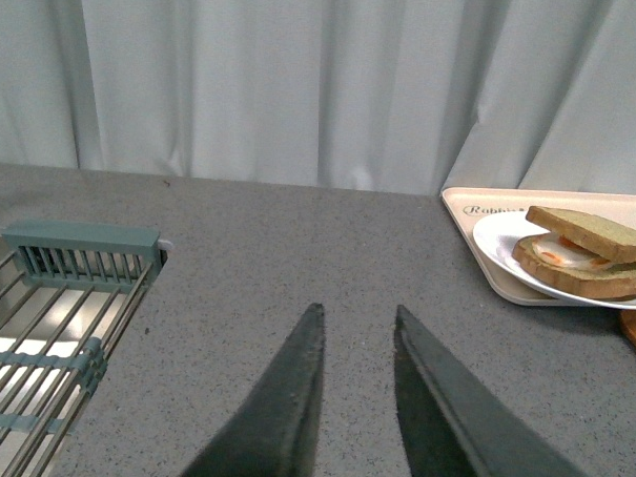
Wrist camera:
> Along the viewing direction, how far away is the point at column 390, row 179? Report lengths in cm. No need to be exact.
~68 cm.
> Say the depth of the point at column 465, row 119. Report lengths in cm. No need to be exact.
~63 cm.
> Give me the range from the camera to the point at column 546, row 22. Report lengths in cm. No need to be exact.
~55 cm.
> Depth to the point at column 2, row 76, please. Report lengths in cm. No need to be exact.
~61 cm.
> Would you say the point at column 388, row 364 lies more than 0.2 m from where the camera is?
Yes.
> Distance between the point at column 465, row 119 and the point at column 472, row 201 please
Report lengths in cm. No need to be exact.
~13 cm.
